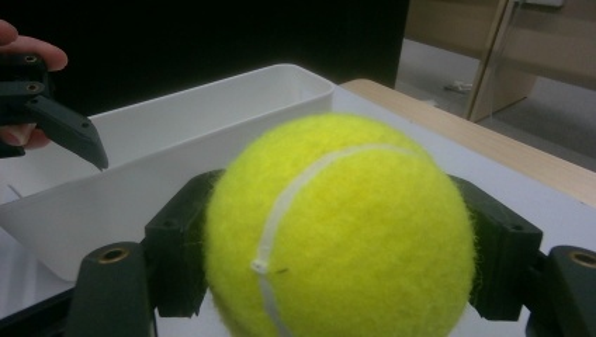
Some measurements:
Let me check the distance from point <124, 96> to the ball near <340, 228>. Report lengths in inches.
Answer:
42 inches
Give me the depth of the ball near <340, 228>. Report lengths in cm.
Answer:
5 centimetres
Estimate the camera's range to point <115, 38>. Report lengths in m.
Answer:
0.85 metres
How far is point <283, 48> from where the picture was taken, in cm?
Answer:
117 centimetres
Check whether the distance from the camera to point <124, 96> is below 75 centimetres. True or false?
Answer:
false
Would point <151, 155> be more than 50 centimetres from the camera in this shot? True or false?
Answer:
false
